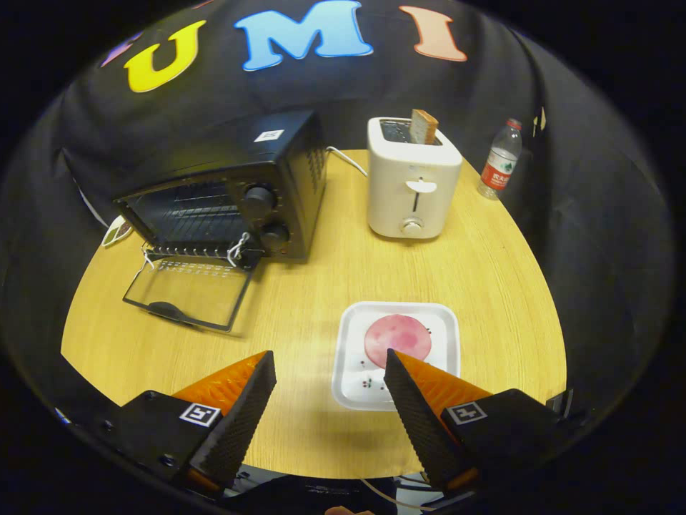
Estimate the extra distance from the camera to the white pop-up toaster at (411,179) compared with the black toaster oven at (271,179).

Roughly 2.0in

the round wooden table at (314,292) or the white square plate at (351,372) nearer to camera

The white square plate

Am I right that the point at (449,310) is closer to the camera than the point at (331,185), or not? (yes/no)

Yes

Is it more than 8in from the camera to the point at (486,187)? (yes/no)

Yes

